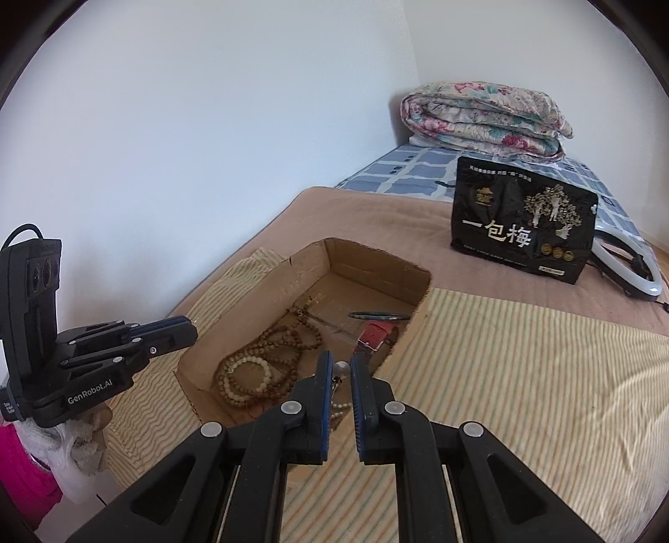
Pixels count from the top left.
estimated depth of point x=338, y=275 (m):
0.371
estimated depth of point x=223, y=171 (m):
0.427
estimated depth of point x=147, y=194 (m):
0.316
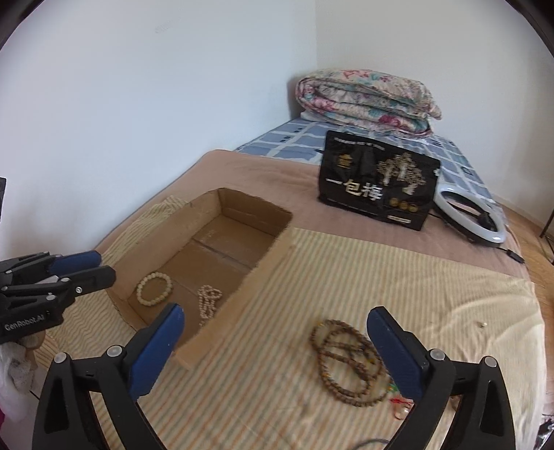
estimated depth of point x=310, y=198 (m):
0.481
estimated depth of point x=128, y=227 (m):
0.409
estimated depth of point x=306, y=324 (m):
0.257
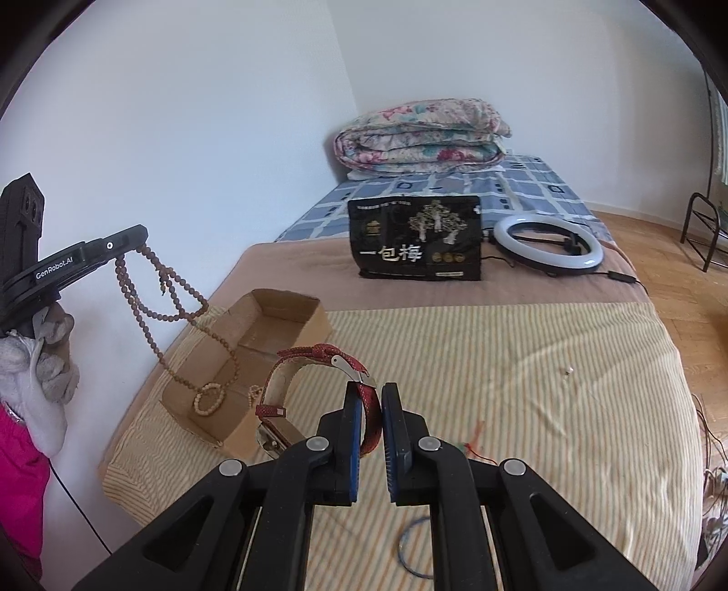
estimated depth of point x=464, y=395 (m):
0.311
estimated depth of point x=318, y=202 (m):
1.053
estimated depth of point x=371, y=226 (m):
0.481
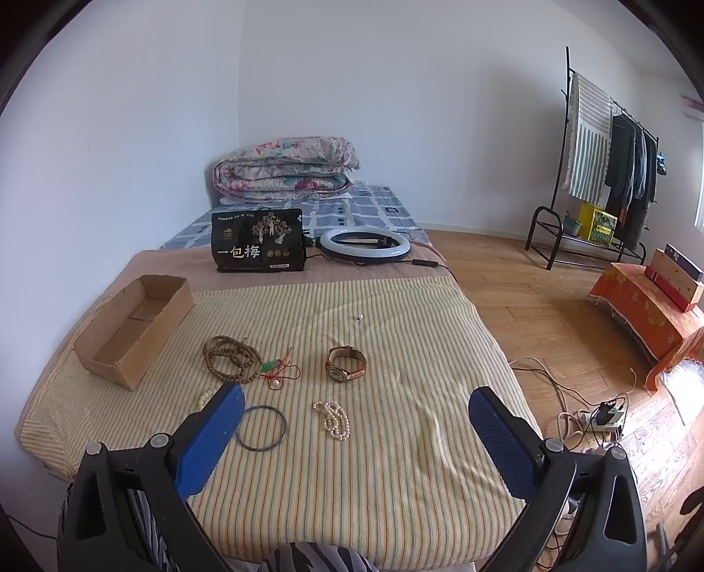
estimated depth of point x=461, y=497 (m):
0.233
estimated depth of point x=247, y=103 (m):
1.307
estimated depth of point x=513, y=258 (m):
1.621
